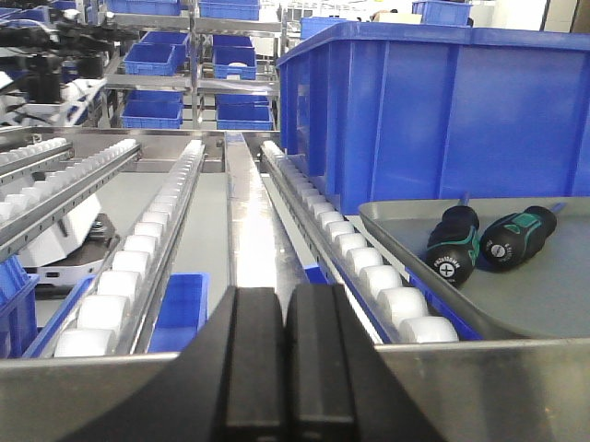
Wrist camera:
Input: Between the cross screwdriver at pixel <452, 245> and pixel <502, 366>, which is nearer the lens? Answer in a sentence.
Output: Of pixel <502, 366> and the cross screwdriver at pixel <452, 245>, the one in front from the camera's view is pixel <502, 366>.
Input: How far would I have to move to get from the cross screwdriver at pixel <452, 245> to the tray at pixel <544, 304> in a straight line? Answer in a sentence.
Output: From the cross screwdriver at pixel <452, 245> to the tray at pixel <544, 304> it is 2.2 inches.
Input: Could you estimate how far pixel <264, 327> is from the camera? Tell me briefly.
Output: Pixel <264, 327> sits 3.6 inches from the camera.
Input: What's the distance from my viewpoint to the tray at pixel <544, 304>? Answer in a sentence.
Output: Seen from the camera, the tray at pixel <544, 304> lies at a depth of 10.0 inches.
Input: Give me the direct distance from pixel <266, 407> to pixel <580, 151>. Tell me briefly.
Output: The Euclidean distance from pixel <266, 407> to pixel <580, 151> measures 18.6 inches.
Input: Give me the range from the camera to pixel <266, 407>. Tell me briefly.
Output: The scene depth at pixel <266, 407> is 2.7 inches.
Input: Check whether the distance from the camera to pixel <580, 151> is below 33 inches. Yes or no?
Output: yes
Input: How far back from the lens is pixel <446, 70>? Tell me briefly.
Output: Measured from the camera, pixel <446, 70> is 15.8 inches away.
